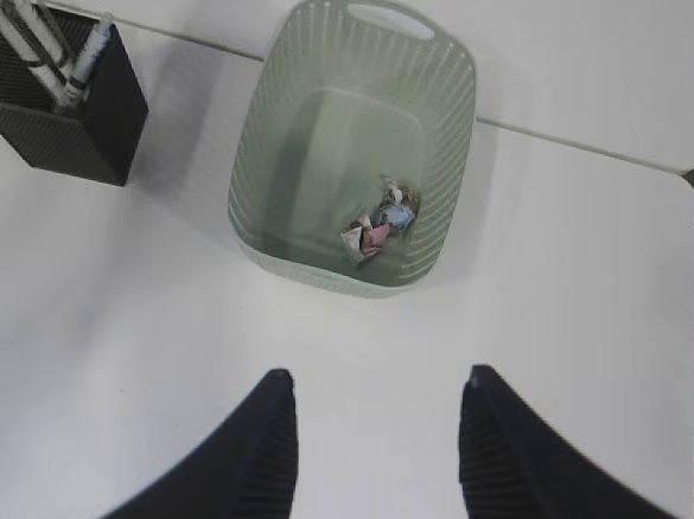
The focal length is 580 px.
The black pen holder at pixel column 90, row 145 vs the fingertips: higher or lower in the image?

Higher.

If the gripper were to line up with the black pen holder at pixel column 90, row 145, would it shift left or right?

left

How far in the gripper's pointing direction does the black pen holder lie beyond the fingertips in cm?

29.1

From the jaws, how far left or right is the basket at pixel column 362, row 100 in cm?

left: 0.5

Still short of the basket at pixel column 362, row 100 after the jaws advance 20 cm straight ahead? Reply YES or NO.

YES.

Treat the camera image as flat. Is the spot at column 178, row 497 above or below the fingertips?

Below.

